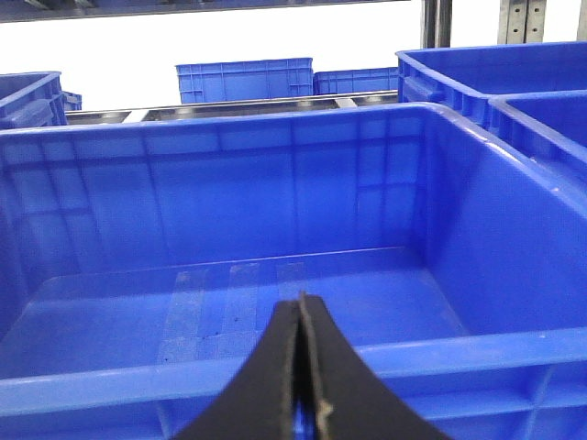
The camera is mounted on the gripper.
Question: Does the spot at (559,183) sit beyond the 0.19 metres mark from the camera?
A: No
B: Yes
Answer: B

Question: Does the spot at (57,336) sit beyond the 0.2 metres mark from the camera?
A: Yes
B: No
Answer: A

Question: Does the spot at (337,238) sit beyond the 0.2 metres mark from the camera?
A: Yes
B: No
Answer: A

